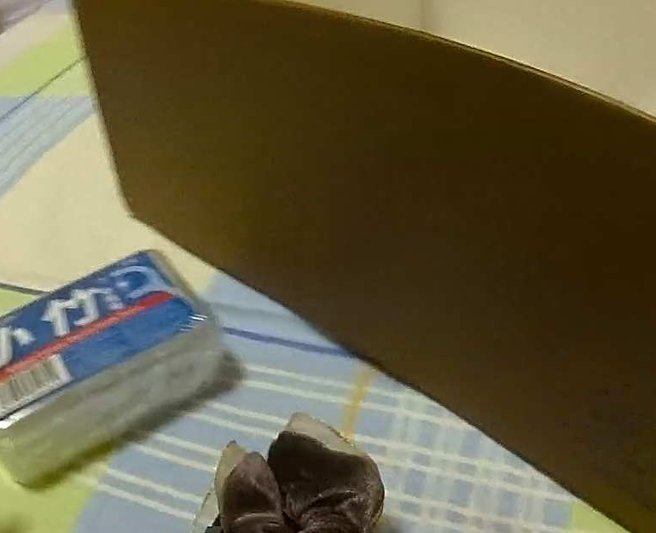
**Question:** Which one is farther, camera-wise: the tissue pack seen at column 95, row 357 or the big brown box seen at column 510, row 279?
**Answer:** The tissue pack

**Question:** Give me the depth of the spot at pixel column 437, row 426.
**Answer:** 19.4 centimeters

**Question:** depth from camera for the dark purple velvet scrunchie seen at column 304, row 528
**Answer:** 11.9 centimeters

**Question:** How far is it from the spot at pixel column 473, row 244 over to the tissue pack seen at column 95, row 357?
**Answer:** 11.4 centimeters

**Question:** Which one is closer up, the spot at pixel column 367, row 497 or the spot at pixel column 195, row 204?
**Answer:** The spot at pixel column 367, row 497

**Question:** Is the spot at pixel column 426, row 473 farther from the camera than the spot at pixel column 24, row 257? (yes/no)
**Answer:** No

